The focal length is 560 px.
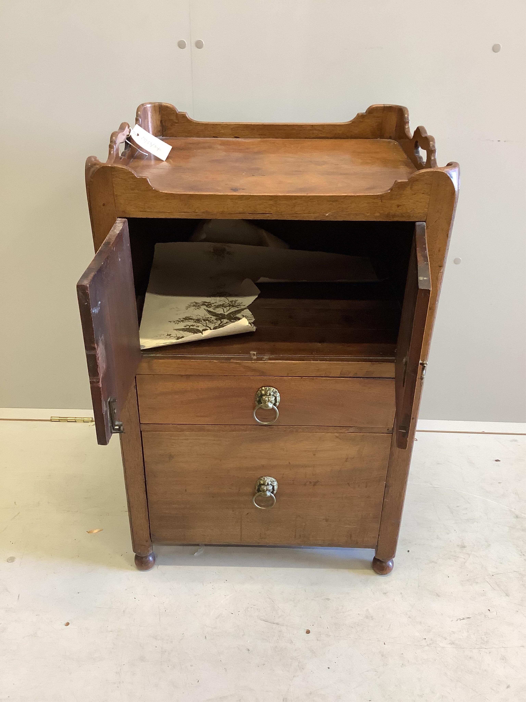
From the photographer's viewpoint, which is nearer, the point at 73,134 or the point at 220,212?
the point at 220,212

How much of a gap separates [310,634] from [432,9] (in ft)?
4.34

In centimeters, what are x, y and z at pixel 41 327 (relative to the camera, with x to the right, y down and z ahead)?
(-62, -7, 157)

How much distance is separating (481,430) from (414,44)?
106 centimetres

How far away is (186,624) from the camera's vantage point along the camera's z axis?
1111 mm

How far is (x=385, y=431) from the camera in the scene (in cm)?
107

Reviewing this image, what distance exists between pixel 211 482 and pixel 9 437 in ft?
2.59

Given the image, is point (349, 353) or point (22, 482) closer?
point (349, 353)

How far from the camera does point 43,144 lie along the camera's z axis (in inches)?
52.3

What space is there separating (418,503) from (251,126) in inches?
39.0

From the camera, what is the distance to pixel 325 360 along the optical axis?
3.26 ft

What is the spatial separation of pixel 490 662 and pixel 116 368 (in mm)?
881

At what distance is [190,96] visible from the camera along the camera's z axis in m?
1.28

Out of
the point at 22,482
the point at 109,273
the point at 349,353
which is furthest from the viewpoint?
the point at 22,482

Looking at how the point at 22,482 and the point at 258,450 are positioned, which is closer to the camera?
the point at 258,450

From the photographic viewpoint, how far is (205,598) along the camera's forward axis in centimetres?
117

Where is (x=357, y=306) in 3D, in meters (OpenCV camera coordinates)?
(0.19, -0.09, 1.14)

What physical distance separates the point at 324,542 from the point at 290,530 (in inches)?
3.1

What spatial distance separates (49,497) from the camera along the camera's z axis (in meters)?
1.41

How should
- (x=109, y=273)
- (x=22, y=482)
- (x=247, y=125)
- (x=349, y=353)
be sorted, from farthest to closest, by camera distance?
(x=22, y=482), (x=247, y=125), (x=349, y=353), (x=109, y=273)

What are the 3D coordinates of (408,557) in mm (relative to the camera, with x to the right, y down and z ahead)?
(330, 470, 1269)

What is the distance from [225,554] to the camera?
1.27 m

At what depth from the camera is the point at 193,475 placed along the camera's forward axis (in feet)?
3.69
